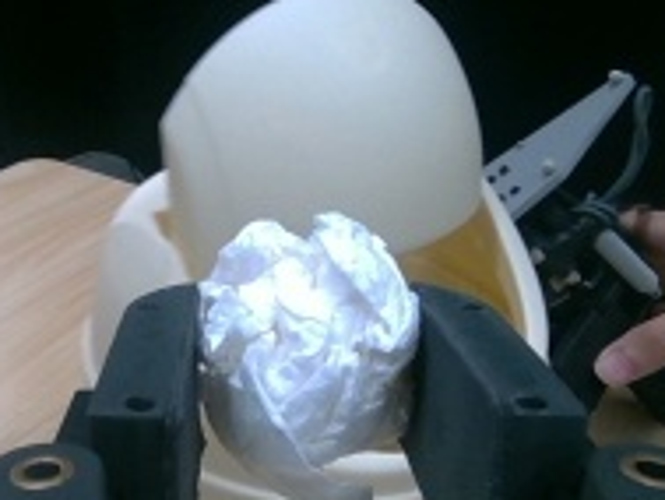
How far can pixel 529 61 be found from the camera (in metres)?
1.00

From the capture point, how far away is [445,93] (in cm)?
19.9

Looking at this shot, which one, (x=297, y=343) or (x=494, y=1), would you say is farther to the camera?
(x=494, y=1)

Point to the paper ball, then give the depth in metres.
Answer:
(307,346), 0.092 metres

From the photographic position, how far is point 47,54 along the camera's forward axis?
57.57 inches

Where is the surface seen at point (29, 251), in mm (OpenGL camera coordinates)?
(-211, 0, -511)

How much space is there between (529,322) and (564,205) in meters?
0.14

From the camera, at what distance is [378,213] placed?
185 mm

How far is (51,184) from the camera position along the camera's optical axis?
0.60 m

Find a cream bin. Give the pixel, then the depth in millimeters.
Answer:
[307, 149], 175 millimeters

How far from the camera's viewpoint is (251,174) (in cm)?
17.2

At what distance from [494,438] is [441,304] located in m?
0.03

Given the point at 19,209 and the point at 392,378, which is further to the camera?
the point at 19,209

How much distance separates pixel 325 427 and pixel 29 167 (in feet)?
1.99

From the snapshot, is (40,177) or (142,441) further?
(40,177)

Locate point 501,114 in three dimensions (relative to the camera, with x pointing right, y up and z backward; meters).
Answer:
(0.215, 0.174, -1.048)

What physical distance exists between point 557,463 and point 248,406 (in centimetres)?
3.5

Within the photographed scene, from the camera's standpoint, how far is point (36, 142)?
152.9cm

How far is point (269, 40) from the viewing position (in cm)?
17.4
